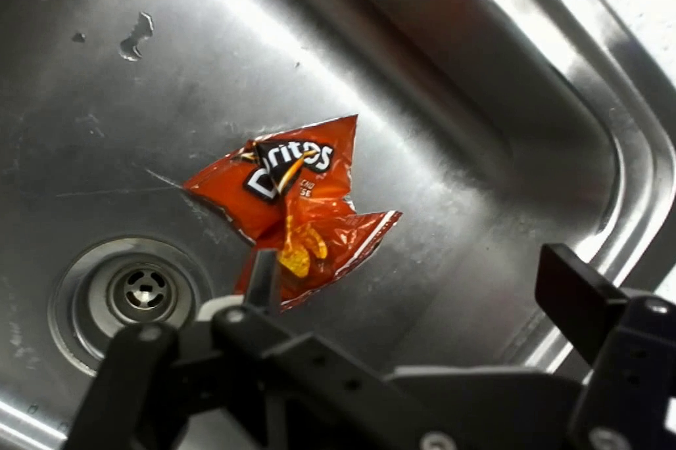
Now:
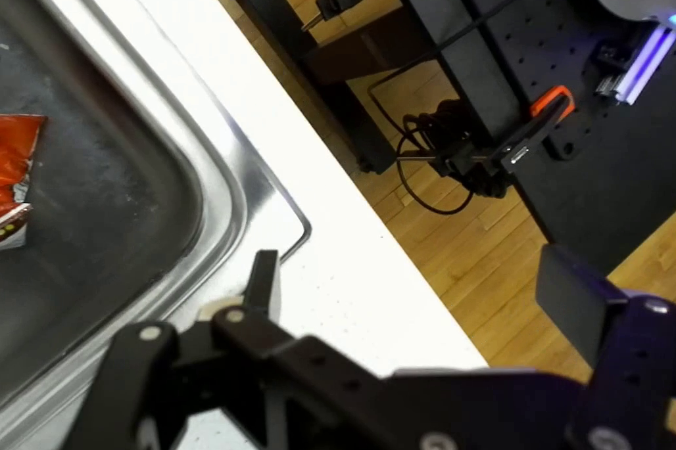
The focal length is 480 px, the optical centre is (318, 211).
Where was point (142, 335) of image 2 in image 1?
on the gripper
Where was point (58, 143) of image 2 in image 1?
[369, 142]
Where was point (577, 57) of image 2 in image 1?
out of view
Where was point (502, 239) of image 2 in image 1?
hidden
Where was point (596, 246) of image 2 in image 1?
out of view
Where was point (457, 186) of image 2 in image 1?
hidden
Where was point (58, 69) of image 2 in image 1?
[364, 59]
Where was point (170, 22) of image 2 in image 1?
out of view
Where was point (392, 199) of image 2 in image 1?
hidden
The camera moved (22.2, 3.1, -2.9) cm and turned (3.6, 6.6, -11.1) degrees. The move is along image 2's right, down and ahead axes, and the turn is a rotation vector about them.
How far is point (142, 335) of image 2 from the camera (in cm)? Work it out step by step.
Same point in image 1: it moves with the camera, so can't triangulate
Depth by eye ≈ 10.6 cm
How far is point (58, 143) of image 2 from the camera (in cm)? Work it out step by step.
Same point in image 1: (369, 142)
Lens distortion: small
Corrected for the turn = (369, 142) rotated by (-3.6, -6.6, 11.1) degrees = (323, 178)
Disparity in x = 323 − 58 = 265 px
Pixels from centre = 323 − 318 = 5 px
Depth = (focal length × move right − pixels from centre × move ahead) ÷ disparity = (480 × 22.2 − 5 × (-2.9)) ÷ 265 = (10656 − (-14.5)) ÷ 265 = 10670.5 ÷ 265 = 40.3 cm
